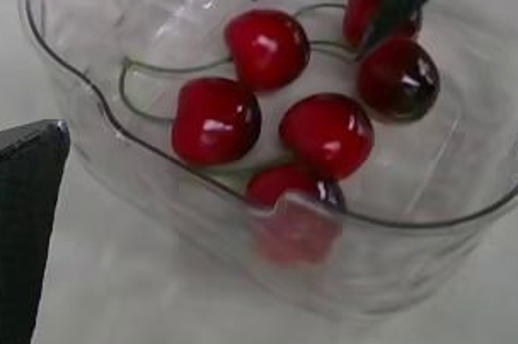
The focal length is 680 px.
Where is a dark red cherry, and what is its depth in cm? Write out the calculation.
Position in the image: (217, 125)
Opposite edges: (215, 77), (215, 164)
Size in pixels = 164 - 77 = 87 px
Real size: about 3.2 cm
Distance = focal length * real size / size in pixels = 680 * 3.2 / 87 = 25.0 cm
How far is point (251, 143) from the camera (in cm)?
24.0
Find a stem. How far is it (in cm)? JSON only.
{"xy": [128, 65], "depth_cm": 26.3}
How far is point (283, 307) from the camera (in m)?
0.205
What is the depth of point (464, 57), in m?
0.271
